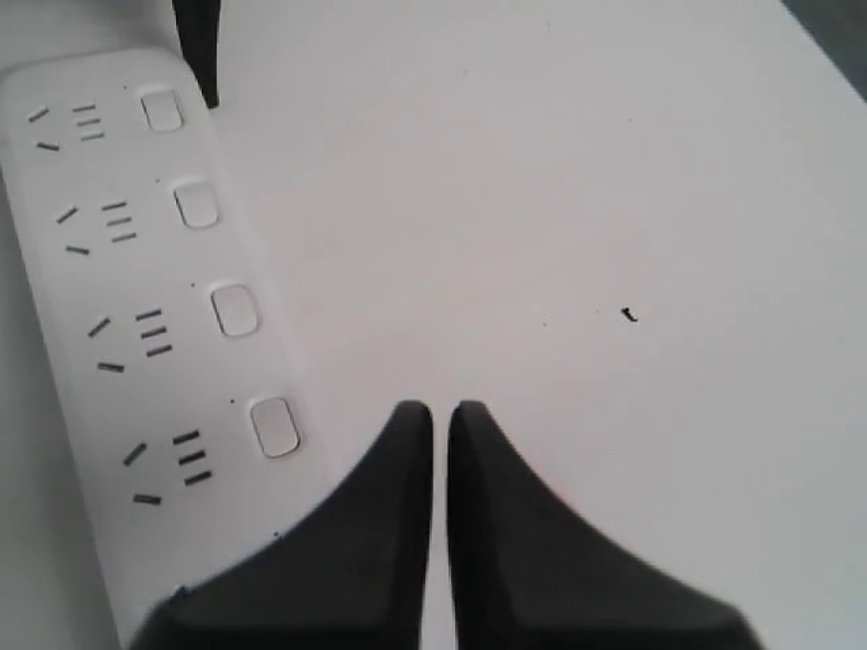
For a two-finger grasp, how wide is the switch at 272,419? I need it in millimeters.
11mm.
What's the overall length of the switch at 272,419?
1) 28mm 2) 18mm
2) 18mm
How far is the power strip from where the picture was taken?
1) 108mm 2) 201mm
2) 201mm
